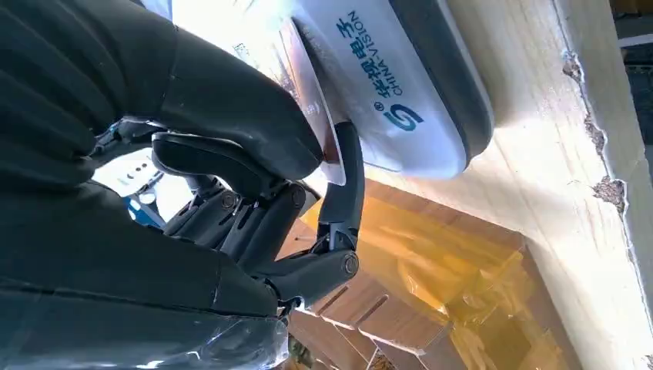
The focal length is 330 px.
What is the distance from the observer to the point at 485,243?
117 mm

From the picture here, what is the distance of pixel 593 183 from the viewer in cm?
7.6

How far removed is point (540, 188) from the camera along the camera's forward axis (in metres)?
0.09

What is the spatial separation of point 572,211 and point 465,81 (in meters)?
0.05

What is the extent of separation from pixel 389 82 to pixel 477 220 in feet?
0.25

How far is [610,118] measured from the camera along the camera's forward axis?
0.219 ft

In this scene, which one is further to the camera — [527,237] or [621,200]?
[527,237]

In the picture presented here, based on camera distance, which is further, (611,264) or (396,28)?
(611,264)

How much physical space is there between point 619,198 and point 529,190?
0.02 m

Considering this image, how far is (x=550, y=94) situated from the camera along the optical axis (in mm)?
69

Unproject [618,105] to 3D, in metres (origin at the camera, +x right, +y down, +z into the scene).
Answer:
(0.059, -0.017, 0.067)

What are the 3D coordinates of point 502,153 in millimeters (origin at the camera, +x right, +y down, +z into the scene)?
(48, -9, 91)

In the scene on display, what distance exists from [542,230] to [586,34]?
6.2 cm

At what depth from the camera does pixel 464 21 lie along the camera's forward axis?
0.07 metres

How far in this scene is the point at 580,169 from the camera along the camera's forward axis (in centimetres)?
7.6

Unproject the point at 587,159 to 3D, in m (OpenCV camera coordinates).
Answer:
(0.058, -0.006, 0.073)

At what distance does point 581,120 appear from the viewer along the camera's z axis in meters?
0.07

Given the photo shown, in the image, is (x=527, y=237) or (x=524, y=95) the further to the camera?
(x=527, y=237)

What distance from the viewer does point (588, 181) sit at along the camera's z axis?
77 millimetres

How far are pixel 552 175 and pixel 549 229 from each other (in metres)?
0.02

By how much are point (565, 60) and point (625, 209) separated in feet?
0.13
